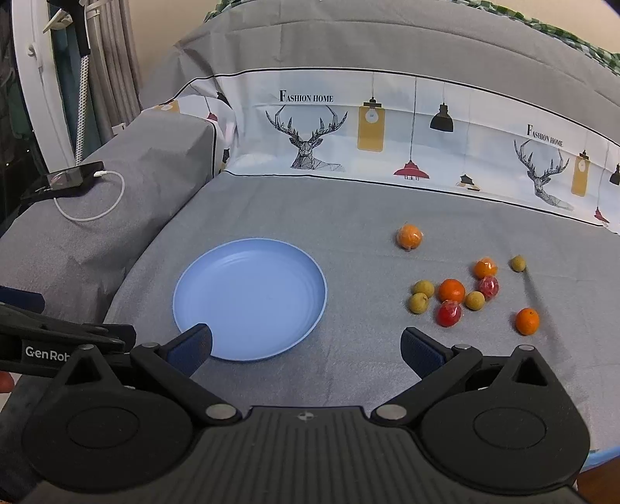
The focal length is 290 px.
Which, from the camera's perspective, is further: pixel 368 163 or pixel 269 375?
pixel 368 163

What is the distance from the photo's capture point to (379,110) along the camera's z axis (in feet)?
1.923

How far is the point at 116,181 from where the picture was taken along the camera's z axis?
0.353m

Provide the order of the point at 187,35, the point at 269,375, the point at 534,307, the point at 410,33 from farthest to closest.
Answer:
the point at 187,35 → the point at 410,33 → the point at 534,307 → the point at 269,375

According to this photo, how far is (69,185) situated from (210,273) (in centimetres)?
25.7

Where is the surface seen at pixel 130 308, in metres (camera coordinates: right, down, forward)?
(-0.241, 0.065, 0.337)

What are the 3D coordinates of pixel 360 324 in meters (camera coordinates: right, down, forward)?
(0.065, 0.079, 0.347)

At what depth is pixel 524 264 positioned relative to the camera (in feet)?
1.274

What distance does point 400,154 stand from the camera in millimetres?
626

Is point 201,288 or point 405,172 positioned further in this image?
point 405,172

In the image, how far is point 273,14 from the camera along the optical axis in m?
0.503

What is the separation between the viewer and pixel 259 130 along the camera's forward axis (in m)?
0.655

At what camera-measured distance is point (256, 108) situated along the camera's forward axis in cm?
62.6

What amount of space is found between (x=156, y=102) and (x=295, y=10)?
0.446m

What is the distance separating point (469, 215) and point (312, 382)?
1.406ft

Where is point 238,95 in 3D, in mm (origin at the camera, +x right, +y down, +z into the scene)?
(-170, -401, 611)

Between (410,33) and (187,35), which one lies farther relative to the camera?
(187,35)

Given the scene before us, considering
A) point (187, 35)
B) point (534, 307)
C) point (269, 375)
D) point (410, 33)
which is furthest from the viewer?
point (187, 35)

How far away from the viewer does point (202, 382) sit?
292mm

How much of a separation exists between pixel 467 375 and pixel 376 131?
0.649m

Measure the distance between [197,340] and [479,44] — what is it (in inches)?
29.92

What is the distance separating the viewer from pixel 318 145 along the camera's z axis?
25.96 inches

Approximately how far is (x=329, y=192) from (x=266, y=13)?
1.592ft
